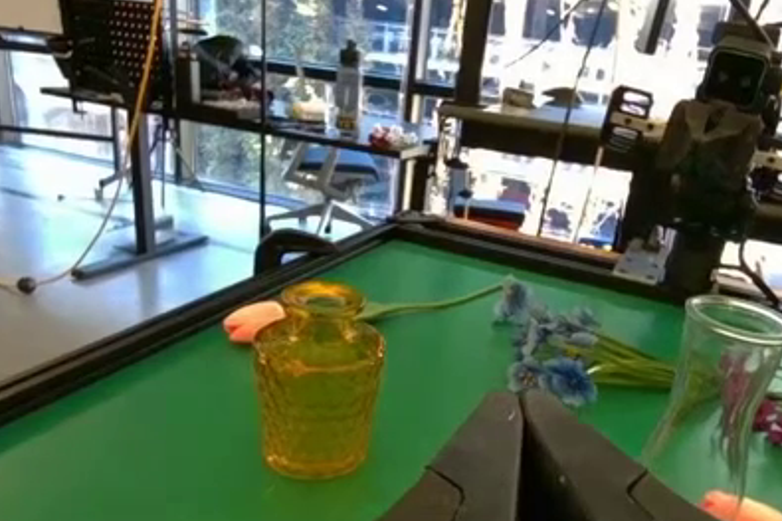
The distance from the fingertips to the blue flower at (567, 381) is 358 mm.
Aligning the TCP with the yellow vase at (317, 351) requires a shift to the left.
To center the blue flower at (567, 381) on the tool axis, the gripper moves 67 mm right and 148 mm down.
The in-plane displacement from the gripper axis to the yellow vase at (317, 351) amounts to 86 mm left and 82 mm down.
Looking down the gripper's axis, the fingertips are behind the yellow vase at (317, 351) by 220 mm.
